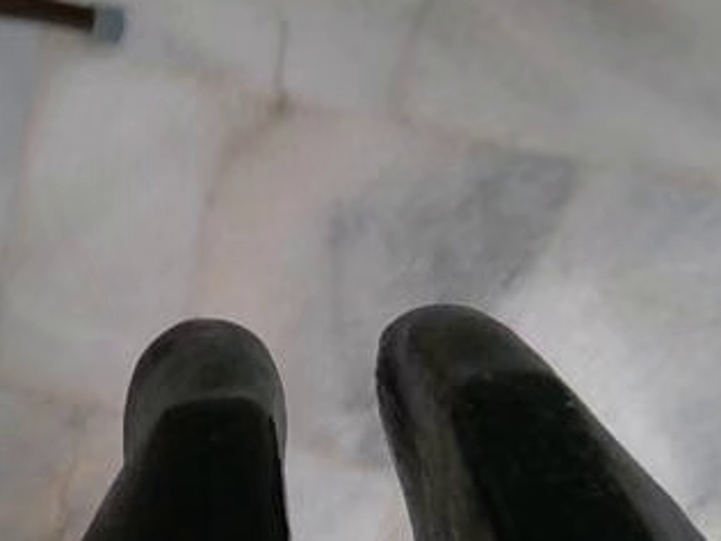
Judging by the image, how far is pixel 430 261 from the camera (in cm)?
65.8

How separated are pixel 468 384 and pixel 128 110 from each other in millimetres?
628

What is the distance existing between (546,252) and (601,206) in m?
0.051

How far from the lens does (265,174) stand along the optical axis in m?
0.666

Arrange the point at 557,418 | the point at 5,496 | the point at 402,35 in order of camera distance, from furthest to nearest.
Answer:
the point at 402,35, the point at 5,496, the point at 557,418

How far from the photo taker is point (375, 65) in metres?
0.689

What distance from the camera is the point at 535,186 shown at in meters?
0.677

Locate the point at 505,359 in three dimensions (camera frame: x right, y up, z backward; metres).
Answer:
(0.012, -0.008, -0.083)

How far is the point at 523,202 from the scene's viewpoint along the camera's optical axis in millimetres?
674

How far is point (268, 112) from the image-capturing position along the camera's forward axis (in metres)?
0.676

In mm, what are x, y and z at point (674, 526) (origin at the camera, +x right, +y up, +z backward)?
(22, -18, -66)

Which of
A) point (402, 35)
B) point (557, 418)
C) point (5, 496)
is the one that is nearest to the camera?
point (557, 418)

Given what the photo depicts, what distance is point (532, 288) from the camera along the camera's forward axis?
66.1cm

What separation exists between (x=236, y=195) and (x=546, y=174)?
8.69 inches

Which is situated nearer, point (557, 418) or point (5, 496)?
point (557, 418)

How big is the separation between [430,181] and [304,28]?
0.149m

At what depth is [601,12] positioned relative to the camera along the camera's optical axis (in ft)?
2.340

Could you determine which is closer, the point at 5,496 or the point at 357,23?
the point at 5,496

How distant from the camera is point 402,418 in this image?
93mm

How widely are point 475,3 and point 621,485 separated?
26.64 inches

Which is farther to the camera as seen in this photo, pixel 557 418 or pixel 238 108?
pixel 238 108

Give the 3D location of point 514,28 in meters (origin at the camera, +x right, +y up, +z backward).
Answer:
(0.109, 0.175, -0.704)

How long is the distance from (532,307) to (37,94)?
0.391 meters
